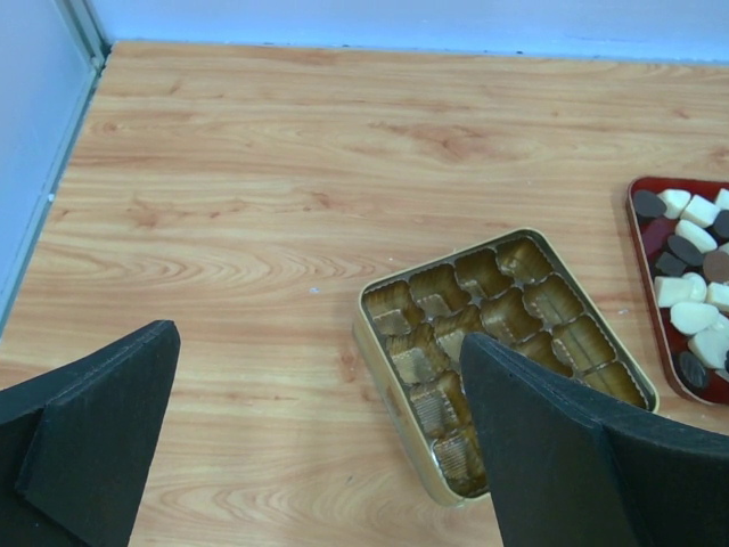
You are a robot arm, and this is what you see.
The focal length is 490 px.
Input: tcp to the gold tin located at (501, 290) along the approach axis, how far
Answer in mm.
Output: About 187 mm.
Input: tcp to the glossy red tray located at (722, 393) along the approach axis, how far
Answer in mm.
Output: About 117 mm.
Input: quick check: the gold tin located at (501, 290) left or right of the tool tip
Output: Right.
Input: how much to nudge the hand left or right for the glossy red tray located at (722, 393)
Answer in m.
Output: 0.343 m right.
